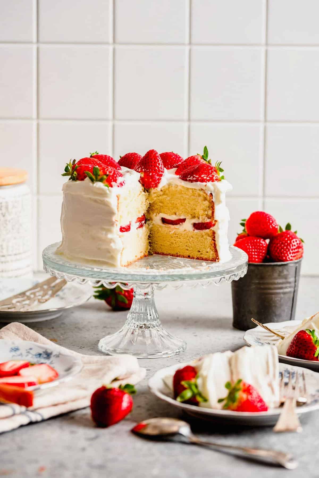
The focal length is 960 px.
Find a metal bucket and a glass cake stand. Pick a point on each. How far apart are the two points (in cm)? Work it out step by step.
Metal bucket: at (266, 294), depth ≈ 114.2 cm
Glass cake stand: at (144, 285), depth ≈ 102.1 cm
Difference in the image plane ≈ 14.4 cm
Depth difference = 114.2 - 102.1 = 12.1 cm
Distance = √(difference in the image plane² + depth difference²) = √(14.4² + 12.1²) = 18.8 cm
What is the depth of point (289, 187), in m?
1.45
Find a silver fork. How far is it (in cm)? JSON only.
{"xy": [290, 403], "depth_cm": 86.5}
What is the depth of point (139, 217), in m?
1.12
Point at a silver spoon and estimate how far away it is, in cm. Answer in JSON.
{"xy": [186, 432], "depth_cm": 84.9}
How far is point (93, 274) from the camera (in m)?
1.03
